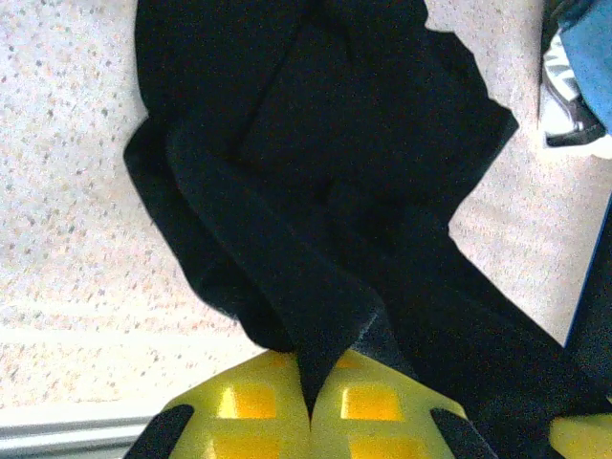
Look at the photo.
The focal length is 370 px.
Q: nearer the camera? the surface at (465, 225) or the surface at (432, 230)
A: The surface at (432, 230)
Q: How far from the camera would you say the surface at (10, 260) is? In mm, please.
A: About 214 millimeters
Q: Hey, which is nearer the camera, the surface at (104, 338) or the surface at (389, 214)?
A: The surface at (104, 338)
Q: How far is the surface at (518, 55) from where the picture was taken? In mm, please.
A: About 416 millimeters
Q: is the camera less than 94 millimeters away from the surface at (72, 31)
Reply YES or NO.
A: NO
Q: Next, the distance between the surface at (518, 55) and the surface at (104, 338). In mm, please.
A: About 492 millimeters
